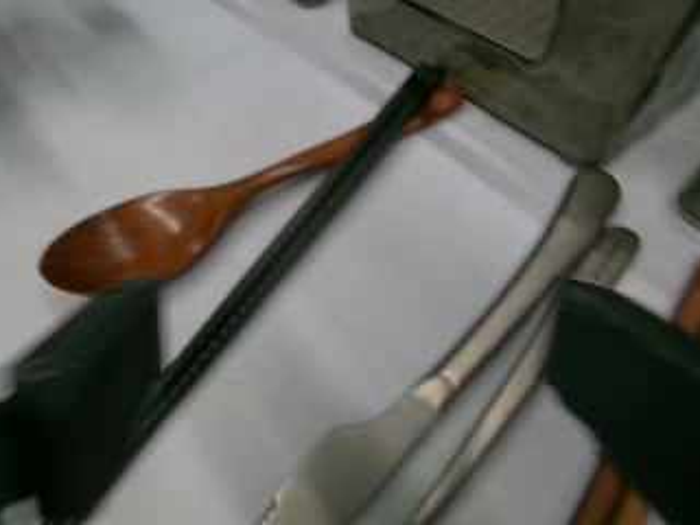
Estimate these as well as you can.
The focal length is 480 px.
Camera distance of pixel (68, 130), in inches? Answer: around 9.0 in
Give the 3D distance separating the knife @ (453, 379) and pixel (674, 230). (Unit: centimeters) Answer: around 10.0 cm
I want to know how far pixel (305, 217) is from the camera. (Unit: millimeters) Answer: around 179 mm
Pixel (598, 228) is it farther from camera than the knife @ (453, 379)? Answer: yes
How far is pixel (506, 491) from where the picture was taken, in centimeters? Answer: around 13.3 cm
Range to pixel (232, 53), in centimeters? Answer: around 25.4 cm
